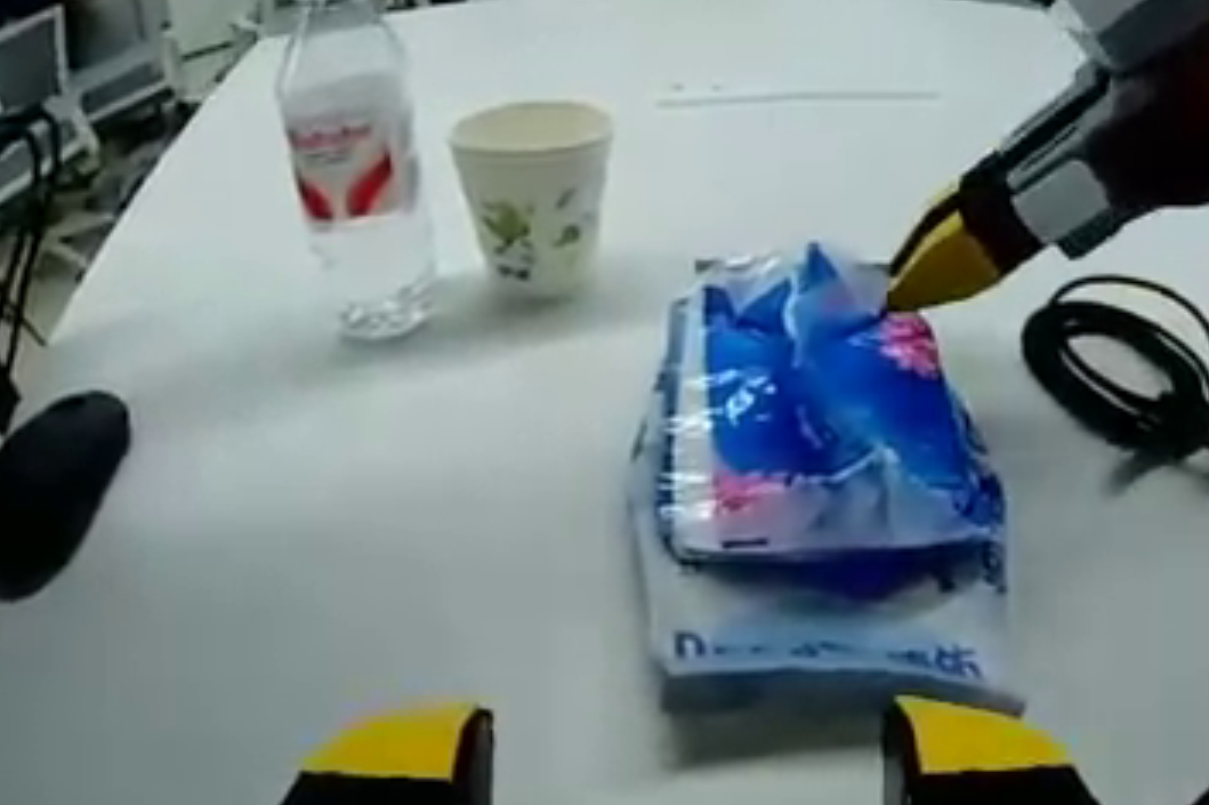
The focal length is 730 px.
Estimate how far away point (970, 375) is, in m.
0.308
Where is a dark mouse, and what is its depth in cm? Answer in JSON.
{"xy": [70, 433], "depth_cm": 22.1}
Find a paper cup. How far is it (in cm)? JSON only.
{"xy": [525, 159], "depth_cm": 27.9}
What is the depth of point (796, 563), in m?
0.212
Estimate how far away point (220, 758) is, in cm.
16.0
